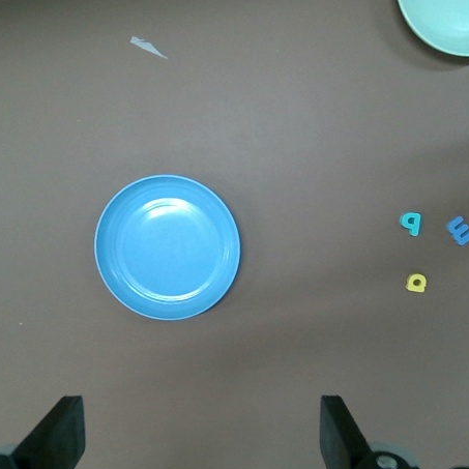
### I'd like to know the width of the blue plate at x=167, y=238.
It measures about 7.8 in.

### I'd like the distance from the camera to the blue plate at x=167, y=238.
Approximately 22.1 in.

